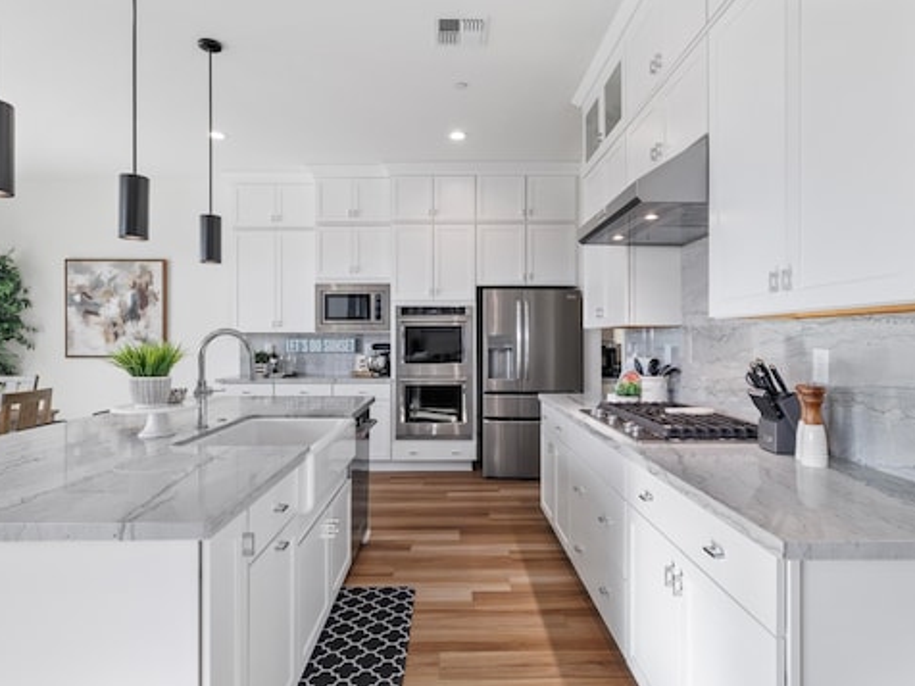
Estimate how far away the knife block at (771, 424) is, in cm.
168.8
